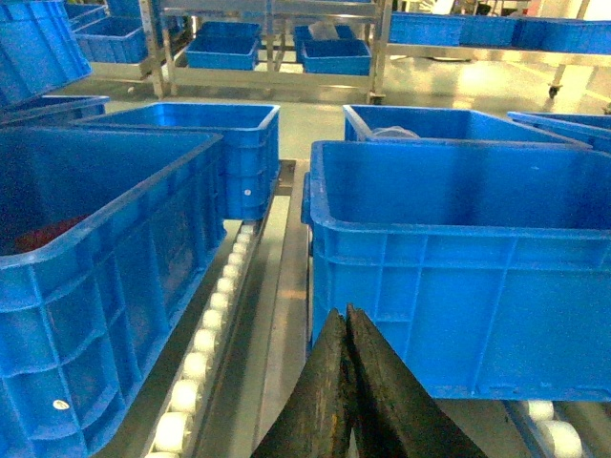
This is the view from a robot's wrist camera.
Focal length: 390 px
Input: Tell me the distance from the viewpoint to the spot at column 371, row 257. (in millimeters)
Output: 275 millimeters, roughly.
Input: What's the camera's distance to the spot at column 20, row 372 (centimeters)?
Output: Looks like 23 centimeters.
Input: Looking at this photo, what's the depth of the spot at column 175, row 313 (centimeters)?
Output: The spot at column 175, row 313 sits about 43 centimeters away.
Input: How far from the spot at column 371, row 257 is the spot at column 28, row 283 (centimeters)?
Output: About 21 centimeters.
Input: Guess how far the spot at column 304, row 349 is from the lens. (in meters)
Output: It's 0.37 meters away.
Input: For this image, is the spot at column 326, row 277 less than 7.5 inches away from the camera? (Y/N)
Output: N
